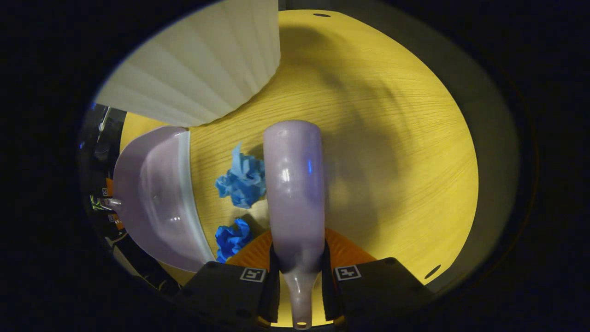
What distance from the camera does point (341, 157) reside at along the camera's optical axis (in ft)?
0.429

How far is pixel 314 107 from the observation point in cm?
13.2

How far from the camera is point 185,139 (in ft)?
0.475

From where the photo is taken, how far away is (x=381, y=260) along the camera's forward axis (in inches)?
2.41

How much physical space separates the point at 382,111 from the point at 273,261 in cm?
18.1

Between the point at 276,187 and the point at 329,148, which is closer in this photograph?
the point at 276,187

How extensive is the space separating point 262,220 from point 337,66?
0.694ft

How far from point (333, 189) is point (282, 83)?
136mm

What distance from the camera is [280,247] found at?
8.8 centimetres

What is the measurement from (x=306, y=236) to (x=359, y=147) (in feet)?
0.329

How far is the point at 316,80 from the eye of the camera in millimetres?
131

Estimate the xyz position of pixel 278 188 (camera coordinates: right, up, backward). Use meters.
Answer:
(-0.010, -0.012, -0.084)

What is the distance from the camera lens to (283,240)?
8.6 cm

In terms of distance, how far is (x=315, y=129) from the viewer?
0.280 ft

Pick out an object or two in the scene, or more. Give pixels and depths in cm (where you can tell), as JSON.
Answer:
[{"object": "broom", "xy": [295, 184], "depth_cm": 8.1}, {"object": "dustpan", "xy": [156, 208]}]

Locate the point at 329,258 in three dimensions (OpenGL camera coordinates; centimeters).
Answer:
(2.2, -6.7, -8.0)

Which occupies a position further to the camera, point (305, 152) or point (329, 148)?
point (329, 148)
